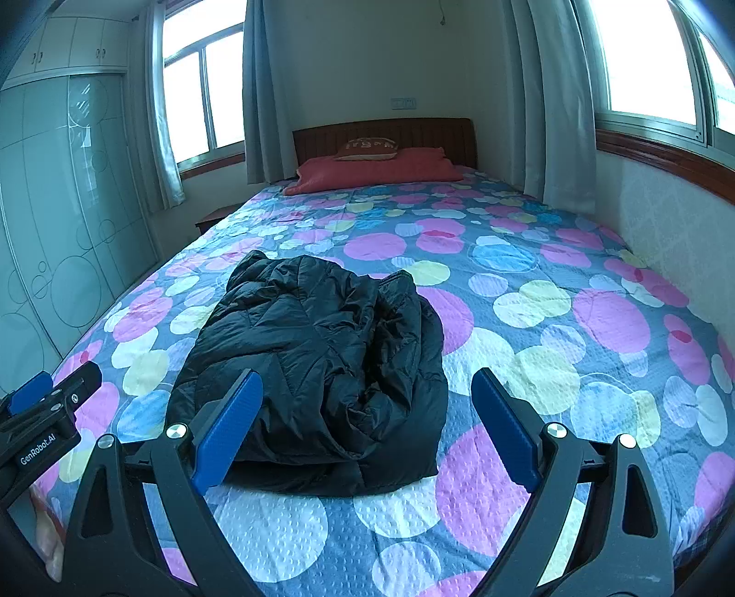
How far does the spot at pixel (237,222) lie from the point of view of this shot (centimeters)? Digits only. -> 106.8
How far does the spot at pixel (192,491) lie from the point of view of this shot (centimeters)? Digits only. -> 4.6
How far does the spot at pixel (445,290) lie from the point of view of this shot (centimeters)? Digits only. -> 48.9
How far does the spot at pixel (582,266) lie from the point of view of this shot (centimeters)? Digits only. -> 49.4
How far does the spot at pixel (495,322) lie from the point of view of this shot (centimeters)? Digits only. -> 40.2
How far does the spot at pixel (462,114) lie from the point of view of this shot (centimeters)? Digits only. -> 159.3
